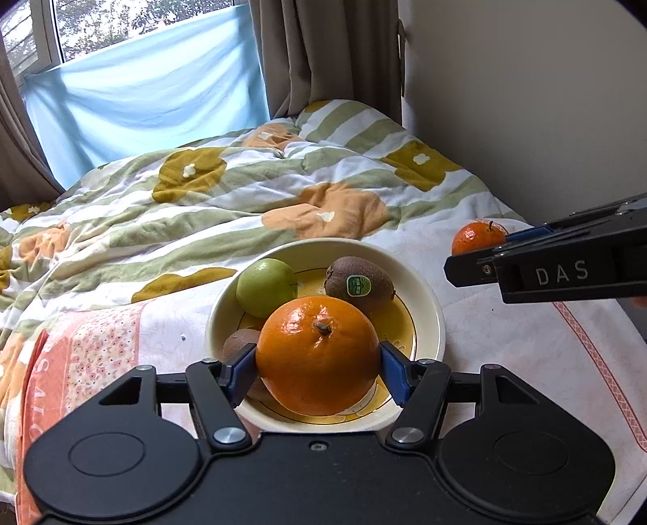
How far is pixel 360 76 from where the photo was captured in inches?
42.83

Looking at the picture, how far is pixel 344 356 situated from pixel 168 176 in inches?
36.38

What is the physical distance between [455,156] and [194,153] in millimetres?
956

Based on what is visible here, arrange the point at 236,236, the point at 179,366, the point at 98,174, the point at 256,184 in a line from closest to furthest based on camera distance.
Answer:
1. the point at 179,366
2. the point at 236,236
3. the point at 256,184
4. the point at 98,174

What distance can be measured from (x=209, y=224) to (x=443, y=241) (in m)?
0.55

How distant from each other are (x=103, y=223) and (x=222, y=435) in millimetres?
930

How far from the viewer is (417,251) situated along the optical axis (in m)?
0.34

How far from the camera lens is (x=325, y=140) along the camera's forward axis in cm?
97.9

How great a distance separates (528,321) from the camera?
0.26 m

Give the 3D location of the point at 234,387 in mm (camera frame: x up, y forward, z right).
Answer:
(-39, 102, -31)

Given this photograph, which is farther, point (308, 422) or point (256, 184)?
point (256, 184)

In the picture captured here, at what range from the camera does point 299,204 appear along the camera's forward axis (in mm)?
729

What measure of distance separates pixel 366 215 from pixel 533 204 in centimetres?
57.0

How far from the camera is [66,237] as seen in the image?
2.305 ft

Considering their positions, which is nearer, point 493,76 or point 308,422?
point 308,422

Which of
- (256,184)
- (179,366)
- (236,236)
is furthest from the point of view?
(256,184)

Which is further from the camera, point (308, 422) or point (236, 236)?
point (236, 236)

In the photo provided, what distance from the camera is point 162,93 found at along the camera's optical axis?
1.04 meters

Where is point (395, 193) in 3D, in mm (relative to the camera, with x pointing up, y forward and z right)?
(214, 706, 189)

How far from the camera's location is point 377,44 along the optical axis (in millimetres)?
994

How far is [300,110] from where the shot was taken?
3.575 feet

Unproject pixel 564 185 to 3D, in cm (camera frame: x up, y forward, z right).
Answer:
(26.4, 59.5, 68.0)
